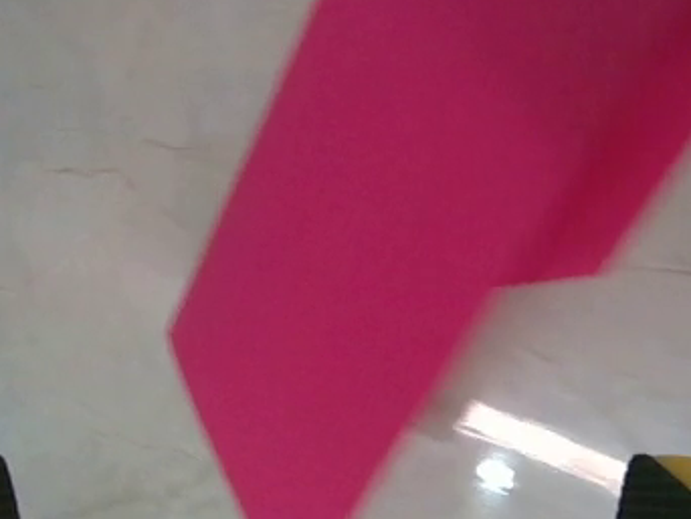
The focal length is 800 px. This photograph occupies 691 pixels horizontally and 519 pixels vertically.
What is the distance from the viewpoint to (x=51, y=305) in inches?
10.81

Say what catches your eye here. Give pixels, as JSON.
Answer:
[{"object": "paper", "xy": [477, 116]}]

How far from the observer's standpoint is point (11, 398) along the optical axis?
296 mm

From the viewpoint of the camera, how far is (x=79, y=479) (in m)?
0.286

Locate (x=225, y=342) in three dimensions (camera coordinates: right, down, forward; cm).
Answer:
(-3.3, 2.2, 21.6)

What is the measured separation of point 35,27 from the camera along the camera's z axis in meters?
0.251

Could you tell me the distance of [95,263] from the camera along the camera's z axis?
260 mm

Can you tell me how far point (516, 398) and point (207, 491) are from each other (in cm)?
11.1

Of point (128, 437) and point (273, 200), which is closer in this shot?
point (273, 200)

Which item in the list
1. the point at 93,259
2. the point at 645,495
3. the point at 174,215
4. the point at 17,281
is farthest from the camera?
the point at 17,281

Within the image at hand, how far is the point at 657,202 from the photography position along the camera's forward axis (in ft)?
0.571

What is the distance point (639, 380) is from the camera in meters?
0.185

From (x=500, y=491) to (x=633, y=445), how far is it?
37 mm

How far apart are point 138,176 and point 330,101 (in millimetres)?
81

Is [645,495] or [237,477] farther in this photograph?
[237,477]

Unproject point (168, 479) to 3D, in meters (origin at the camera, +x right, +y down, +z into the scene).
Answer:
(-0.058, 0.072, 0.264)

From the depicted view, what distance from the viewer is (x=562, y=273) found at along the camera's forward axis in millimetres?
185

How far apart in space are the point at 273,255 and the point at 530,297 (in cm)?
6.4
